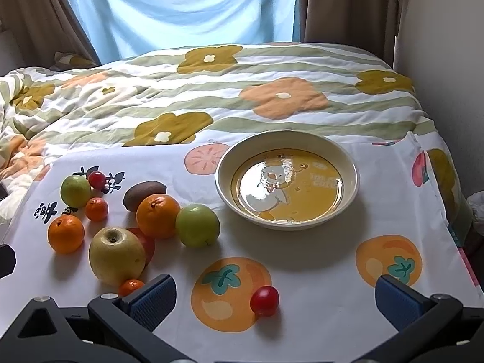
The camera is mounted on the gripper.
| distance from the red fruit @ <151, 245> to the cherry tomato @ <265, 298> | 0.174 m |
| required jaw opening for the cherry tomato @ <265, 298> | 0.030 m |
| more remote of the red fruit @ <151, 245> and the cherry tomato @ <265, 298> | the red fruit |
